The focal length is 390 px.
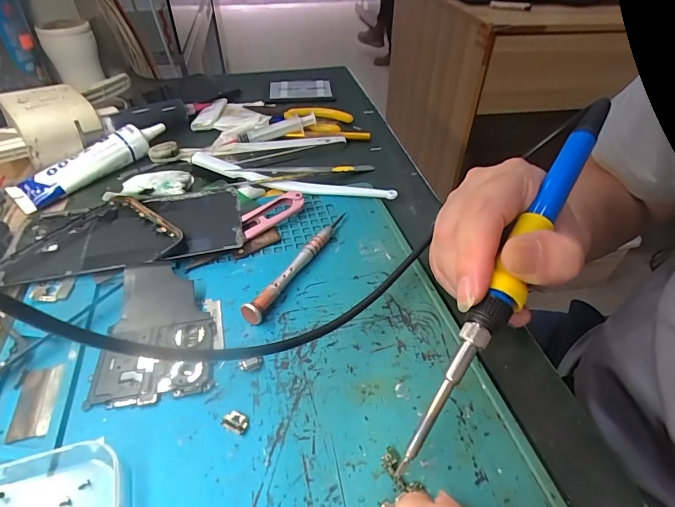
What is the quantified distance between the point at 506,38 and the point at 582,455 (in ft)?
2.33

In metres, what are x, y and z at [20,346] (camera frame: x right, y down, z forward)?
(-0.171, 0.050, 0.212)

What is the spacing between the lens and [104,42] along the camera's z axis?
0.51m

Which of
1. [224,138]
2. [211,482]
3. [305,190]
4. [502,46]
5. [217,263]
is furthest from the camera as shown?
[502,46]

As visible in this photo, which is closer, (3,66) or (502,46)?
(3,66)

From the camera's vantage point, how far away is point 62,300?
239 mm

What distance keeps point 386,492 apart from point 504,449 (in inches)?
2.27

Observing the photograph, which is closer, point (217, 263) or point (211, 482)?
point (211, 482)

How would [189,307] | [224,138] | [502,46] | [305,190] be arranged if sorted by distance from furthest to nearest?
[502,46] → [224,138] → [305,190] → [189,307]

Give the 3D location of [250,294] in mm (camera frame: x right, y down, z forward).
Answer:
(-55, 26, 249)

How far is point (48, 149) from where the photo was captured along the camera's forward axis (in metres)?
0.33

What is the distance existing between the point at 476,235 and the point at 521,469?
10.5 cm

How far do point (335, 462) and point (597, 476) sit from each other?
0.12 meters

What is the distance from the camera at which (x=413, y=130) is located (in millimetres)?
1052

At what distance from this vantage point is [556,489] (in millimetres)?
165

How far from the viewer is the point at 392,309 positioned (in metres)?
0.24

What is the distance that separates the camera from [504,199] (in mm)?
185

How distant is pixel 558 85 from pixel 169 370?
2.839 feet

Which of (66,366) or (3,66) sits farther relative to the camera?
(3,66)

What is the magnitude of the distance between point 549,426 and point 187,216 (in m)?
0.26

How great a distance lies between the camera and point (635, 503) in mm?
164

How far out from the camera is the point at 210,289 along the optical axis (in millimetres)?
249

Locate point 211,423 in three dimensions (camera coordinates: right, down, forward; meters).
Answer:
(-0.060, 0.081, 0.188)
